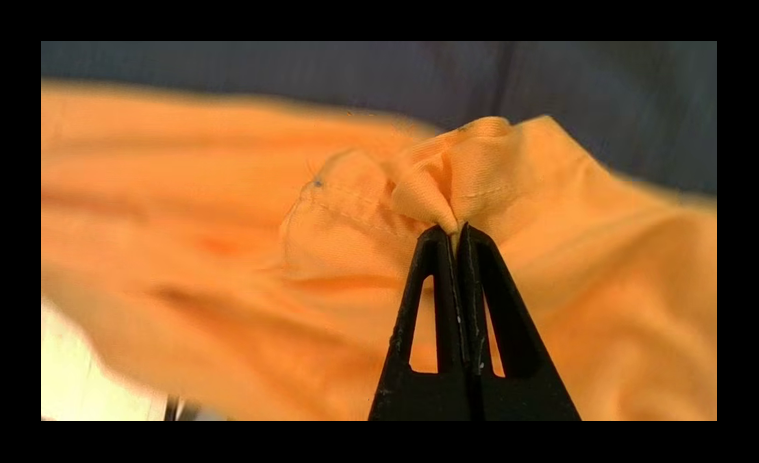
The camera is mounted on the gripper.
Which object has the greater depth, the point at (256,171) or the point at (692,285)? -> point at (256,171)
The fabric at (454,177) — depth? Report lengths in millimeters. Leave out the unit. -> 133
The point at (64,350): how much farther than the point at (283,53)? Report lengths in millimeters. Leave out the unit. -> 982
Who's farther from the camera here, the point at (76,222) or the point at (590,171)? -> point at (76,222)
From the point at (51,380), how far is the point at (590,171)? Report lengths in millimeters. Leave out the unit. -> 1463
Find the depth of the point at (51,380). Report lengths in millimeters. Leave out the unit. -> 1198
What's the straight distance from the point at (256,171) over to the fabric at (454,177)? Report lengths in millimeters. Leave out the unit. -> 88
